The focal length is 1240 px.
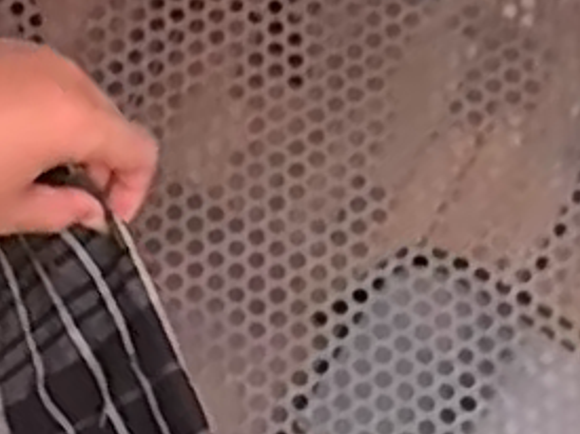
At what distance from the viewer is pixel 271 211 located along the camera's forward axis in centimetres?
73.5

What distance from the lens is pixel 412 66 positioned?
2.520 ft

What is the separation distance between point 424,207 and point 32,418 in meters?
0.262

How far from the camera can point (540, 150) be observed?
2.509 feet

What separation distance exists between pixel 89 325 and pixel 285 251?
15.3 cm

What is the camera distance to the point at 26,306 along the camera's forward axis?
64.8 centimetres

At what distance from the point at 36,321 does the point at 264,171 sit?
172mm

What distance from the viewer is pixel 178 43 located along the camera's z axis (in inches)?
29.84

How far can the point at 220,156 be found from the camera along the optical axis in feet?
2.418

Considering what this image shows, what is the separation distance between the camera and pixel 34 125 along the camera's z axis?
1.639 ft

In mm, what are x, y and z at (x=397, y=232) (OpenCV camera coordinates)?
(63, 10, 741)

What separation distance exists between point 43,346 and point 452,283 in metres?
0.242

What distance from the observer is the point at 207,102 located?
2.454 feet

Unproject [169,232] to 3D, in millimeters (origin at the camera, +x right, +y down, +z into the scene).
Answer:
(-70, 9, 723)

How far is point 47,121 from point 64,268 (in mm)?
122

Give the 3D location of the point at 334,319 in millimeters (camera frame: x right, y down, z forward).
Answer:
(25, 59, 721)

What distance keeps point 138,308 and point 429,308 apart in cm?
21.6

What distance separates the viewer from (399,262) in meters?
0.736
